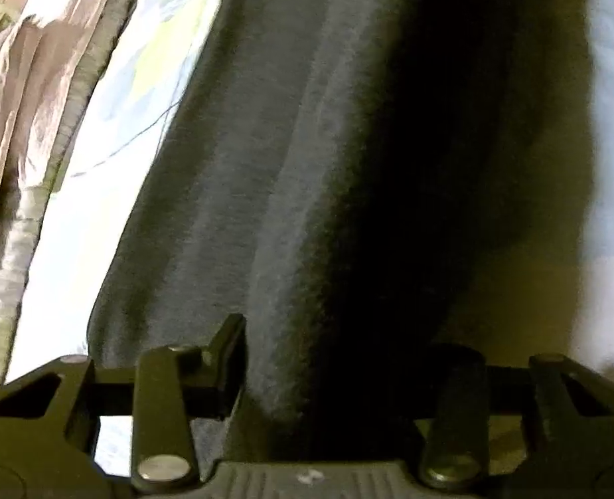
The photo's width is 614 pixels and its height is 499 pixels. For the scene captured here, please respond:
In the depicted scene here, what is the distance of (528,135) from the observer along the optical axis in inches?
5.73

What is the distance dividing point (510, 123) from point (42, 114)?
0.87 m

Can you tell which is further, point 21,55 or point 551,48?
point 21,55

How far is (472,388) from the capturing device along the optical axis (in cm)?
8.5

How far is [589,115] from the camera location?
138 mm

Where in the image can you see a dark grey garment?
(354, 115)

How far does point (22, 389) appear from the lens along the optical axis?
0.08m

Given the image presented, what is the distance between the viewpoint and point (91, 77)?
86.3cm

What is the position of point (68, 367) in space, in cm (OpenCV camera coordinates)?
(-4.8, 2.4, 8.9)

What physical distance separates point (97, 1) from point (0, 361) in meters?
0.72

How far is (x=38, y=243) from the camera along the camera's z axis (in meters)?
0.79

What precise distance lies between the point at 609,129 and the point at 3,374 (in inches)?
34.94

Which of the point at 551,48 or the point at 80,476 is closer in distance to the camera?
the point at 80,476

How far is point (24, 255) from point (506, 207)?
0.84 meters

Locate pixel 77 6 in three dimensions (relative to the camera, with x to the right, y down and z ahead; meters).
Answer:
(-0.464, -0.479, 0.827)

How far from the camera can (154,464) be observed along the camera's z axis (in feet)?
0.21

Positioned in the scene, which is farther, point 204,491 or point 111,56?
point 111,56

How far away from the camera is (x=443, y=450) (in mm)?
68
